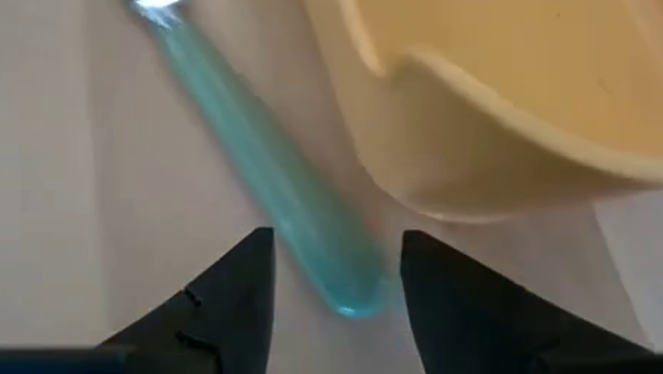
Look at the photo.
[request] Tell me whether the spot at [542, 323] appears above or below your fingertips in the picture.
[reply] below
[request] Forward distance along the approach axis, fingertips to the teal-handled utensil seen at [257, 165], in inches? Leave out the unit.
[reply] 1.1
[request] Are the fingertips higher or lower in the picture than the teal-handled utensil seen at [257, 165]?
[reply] lower
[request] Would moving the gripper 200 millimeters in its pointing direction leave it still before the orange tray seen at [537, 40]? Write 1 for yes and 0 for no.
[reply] 0
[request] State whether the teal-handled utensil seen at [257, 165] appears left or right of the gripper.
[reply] left
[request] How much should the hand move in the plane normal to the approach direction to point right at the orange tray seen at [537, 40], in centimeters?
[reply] 6.8 to the right, then 4.0 up
